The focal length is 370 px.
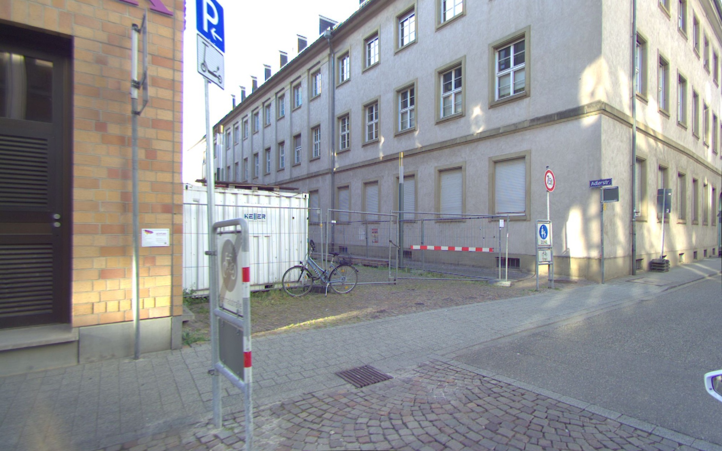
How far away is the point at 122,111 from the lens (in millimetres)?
4391

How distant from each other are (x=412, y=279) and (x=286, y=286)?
375cm

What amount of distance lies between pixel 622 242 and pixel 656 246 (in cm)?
278

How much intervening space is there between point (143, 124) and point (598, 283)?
443 inches

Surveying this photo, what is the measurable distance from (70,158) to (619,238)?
14520mm

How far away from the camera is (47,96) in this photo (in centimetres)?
429

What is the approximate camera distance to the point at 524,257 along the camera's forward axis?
13.1 m

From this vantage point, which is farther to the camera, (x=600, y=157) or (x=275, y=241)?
(x=600, y=157)

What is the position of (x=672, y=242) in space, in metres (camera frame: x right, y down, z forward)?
(13.79, 0.62, 16.54)

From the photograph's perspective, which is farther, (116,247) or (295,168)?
(295,168)

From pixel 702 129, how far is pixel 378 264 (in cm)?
2095

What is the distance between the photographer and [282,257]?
9.02 m

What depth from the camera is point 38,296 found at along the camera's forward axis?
165 inches

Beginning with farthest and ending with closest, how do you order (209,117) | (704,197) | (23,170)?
(704,197), (23,170), (209,117)

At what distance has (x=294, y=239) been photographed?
9269 mm

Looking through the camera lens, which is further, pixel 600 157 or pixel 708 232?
pixel 708 232

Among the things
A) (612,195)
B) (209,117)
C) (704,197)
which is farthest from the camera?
(704,197)

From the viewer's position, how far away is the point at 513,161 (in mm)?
13637

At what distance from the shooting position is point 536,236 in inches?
388

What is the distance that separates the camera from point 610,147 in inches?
465

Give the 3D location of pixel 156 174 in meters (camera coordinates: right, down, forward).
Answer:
(-2.56, -0.64, 4.59)

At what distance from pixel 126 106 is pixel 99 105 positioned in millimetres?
272

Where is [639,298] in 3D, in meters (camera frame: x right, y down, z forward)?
(6.19, 1.52, 8.30)
